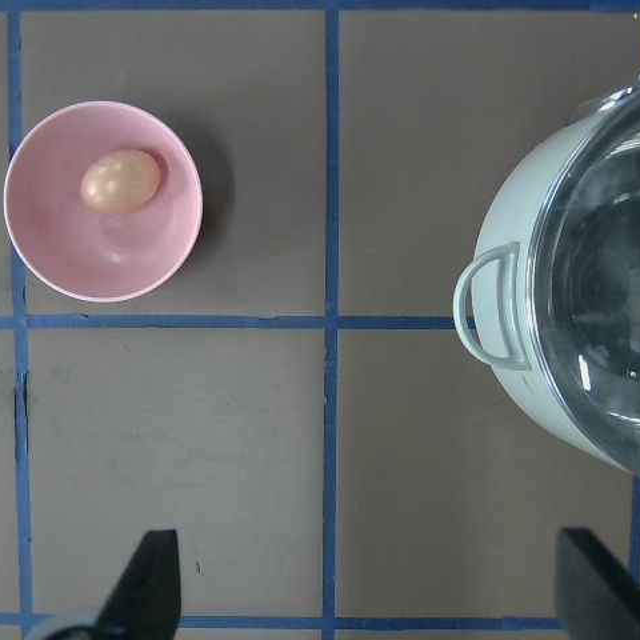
> Which is narrower when measured in real life, the tan-orange oval egg or the pink bowl near (88, 254)?
tan-orange oval egg
> For the pink bowl near (88, 254) to reach the location of the tan-orange oval egg near (123, 179), what distances along the camera's left/right, up/down and forward/back are needed? Report lengths in centimetres.
3 to the right, 5 up and 2 back
